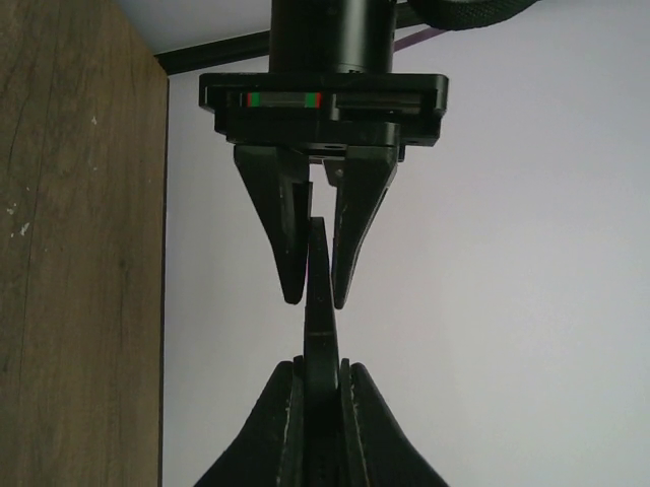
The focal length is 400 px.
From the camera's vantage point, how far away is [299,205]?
0.20m

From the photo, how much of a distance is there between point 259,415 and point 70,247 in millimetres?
433

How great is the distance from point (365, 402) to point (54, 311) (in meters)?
0.41

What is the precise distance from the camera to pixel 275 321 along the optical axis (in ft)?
1.92

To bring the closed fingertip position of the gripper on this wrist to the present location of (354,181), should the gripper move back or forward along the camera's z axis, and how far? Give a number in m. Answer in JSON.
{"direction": "forward", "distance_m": 0.064}

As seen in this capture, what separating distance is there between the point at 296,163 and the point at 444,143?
0.50m

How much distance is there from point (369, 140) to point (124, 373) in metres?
0.45

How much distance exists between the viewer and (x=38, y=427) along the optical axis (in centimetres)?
34.5

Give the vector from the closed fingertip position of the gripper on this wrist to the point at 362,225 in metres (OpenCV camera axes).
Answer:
(0.015, -0.042, 0.072)

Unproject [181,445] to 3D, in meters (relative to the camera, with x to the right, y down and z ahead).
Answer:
(-0.200, 0.286, 0.553)

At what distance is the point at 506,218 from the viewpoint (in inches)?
22.65

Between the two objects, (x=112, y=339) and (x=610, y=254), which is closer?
(x=112, y=339)

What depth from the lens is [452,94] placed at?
646mm

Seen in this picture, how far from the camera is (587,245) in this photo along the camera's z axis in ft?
1.79

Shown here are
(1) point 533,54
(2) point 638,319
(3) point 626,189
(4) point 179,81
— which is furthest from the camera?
(4) point 179,81

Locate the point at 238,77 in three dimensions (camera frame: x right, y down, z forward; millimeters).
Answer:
(-34, -67, 160)

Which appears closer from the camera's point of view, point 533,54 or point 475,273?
point 475,273

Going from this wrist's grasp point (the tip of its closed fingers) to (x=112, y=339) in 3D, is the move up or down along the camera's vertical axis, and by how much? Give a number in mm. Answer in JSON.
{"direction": "down", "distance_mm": 77}

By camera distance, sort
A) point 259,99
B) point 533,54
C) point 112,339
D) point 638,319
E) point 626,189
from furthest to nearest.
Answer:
point 533,54 > point 626,189 > point 638,319 > point 112,339 > point 259,99

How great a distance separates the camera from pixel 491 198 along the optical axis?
587mm

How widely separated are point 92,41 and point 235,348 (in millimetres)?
454

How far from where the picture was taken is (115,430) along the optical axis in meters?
0.44

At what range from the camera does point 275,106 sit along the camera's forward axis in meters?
0.16

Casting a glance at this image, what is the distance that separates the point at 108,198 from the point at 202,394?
301 mm

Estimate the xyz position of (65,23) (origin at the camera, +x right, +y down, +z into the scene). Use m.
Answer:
(-0.301, -0.257, 0.458)

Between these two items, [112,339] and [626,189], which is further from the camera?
[626,189]

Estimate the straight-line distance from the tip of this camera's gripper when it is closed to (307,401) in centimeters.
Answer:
1.4
